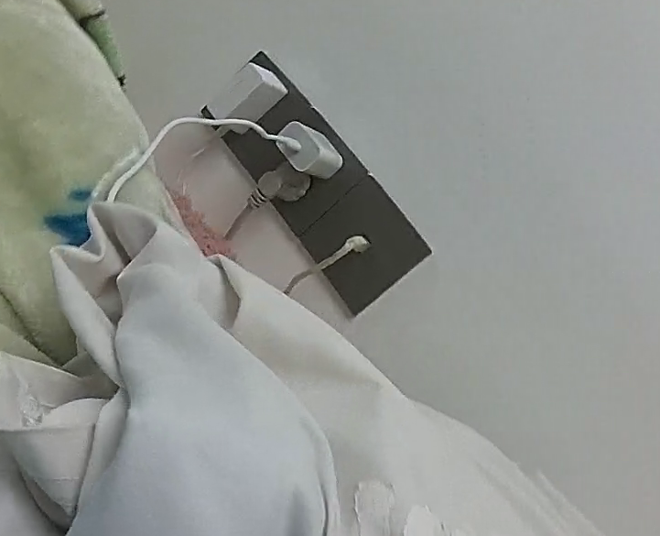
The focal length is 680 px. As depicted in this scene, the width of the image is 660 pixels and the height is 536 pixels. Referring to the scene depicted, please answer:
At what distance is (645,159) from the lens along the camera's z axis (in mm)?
425

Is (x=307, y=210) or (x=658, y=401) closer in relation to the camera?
(x=658, y=401)

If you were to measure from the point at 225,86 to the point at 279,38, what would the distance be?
0.201ft

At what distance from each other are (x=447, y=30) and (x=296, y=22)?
0.13m

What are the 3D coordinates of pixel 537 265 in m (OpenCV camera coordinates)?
(0.140, -0.006, 0.450)

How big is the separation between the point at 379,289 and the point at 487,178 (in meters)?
0.11

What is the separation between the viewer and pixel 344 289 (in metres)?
0.51

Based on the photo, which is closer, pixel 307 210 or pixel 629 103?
pixel 629 103

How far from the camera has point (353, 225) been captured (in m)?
0.51

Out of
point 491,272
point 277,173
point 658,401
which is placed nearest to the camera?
point 658,401

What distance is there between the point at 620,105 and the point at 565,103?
0.04m

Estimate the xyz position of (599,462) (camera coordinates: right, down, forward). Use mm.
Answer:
(181, 120, 417)

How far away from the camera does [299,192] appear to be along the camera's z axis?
1.731ft

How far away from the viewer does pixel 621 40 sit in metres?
0.44

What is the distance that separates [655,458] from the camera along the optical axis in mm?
402

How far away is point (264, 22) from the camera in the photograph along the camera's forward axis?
56.4 cm

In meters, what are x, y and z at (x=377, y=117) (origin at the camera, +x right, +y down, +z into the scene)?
(0.037, -0.115, 0.510)

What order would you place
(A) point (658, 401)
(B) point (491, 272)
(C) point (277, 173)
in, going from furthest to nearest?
(C) point (277, 173), (B) point (491, 272), (A) point (658, 401)

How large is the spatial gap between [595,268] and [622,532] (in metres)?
0.18

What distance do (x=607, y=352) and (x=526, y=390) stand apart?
62 millimetres

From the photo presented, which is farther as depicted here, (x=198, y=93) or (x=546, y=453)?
(x=198, y=93)

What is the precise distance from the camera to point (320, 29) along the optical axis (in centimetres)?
54.0

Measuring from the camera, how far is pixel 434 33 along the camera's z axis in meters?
0.50
